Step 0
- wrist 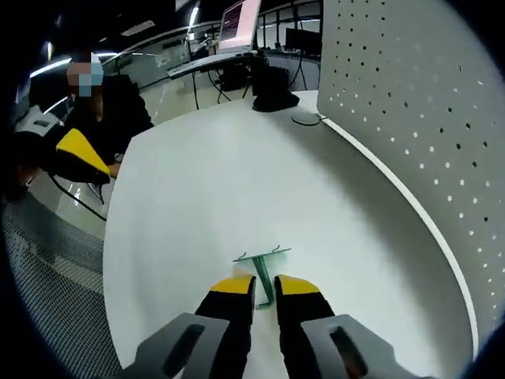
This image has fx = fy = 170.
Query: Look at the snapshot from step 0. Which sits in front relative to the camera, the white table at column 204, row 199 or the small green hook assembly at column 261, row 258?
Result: The small green hook assembly
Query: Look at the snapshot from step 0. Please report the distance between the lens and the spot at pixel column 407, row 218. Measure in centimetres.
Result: Roughly 13 centimetres
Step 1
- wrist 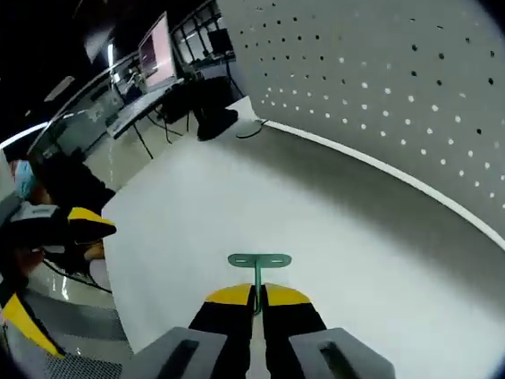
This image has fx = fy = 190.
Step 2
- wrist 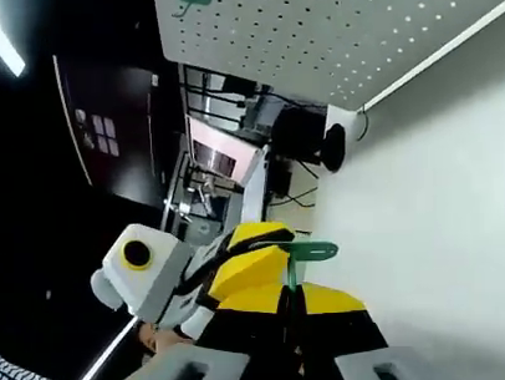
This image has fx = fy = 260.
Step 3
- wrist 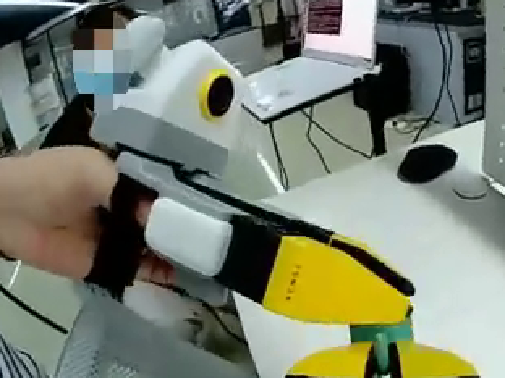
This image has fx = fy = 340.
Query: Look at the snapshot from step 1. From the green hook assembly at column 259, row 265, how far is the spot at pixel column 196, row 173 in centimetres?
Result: Roughly 22 centimetres
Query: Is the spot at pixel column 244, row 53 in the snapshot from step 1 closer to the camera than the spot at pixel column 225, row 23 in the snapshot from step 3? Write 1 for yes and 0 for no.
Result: 1
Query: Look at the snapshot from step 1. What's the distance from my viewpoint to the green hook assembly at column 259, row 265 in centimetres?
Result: Roughly 12 centimetres
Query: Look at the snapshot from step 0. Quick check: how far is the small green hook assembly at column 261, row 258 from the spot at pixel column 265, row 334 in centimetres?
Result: Roughly 6 centimetres
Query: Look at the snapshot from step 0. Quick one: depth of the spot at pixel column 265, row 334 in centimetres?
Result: Roughly 9 centimetres
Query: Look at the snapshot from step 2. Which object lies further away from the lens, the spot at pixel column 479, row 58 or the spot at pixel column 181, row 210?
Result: The spot at pixel column 181, row 210
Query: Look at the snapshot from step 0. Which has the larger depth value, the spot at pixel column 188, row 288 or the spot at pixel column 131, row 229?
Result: The spot at pixel column 131, row 229
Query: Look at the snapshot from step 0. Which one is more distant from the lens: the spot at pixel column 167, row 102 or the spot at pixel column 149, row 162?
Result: The spot at pixel column 167, row 102
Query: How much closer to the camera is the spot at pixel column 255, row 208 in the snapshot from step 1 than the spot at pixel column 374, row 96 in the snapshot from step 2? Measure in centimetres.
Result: 16 centimetres
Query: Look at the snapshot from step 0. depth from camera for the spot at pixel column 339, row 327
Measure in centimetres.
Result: Roughly 4 centimetres
